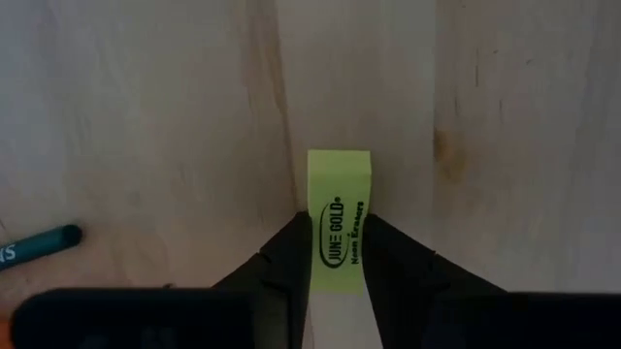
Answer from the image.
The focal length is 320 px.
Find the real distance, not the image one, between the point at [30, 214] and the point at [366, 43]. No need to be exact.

12 cm.

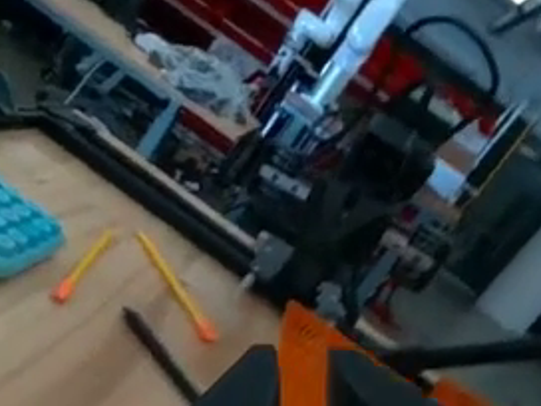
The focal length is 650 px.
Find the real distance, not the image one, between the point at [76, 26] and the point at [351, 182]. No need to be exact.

222 cm.

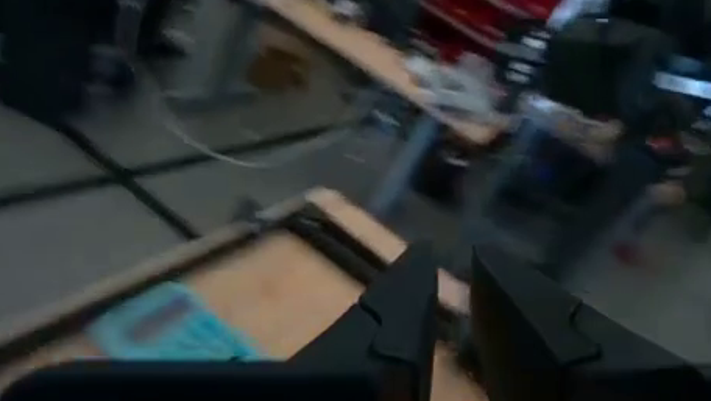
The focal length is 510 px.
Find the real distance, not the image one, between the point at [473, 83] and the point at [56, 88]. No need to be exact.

190 cm.

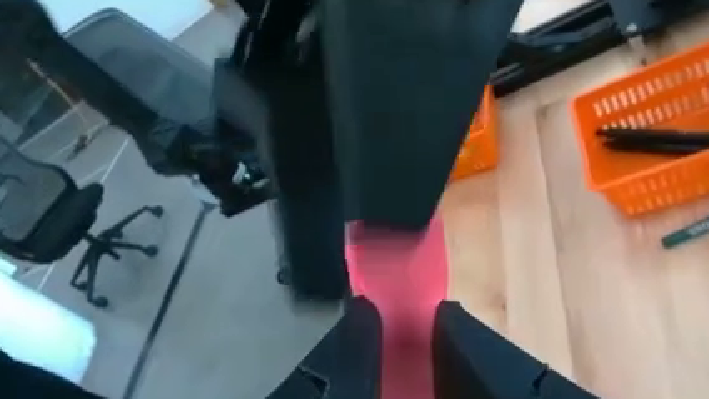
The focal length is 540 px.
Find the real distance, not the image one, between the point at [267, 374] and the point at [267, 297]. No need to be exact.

34 cm.

